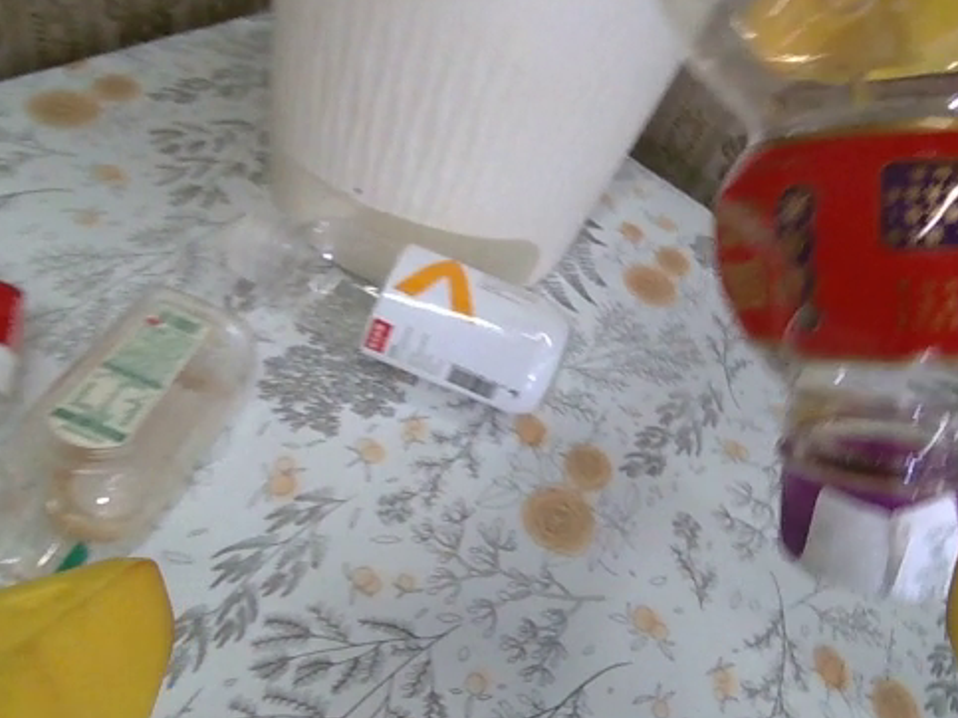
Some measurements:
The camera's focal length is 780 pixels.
Question: If you slide a sheet of paper up over the printed photo from its bottom edge, which of the red label at pixel <881, 246> or the green-and-white label at pixel <106, 407> gets hidden first?
Answer: the green-and-white label

Question: Assuming the green-and-white label at pixel <106, 407> and the red label at pixel <881, 246> were identical in real size, which would cover more pixels, the green-and-white label at pixel <106, 407> or the red label at pixel <881, 246>?
Answer: the red label

Question: Which side of the frame, left or right, would you cut away to lose the red label at pixel <881, 246> while keeping the green-and-white label at pixel <106, 407>?
Answer: right

Question: If this photo were turned upside down, which would then appear higher in it: the red label at pixel <881, 246> or the green-and-white label at pixel <106, 407>?
Answer: the green-and-white label

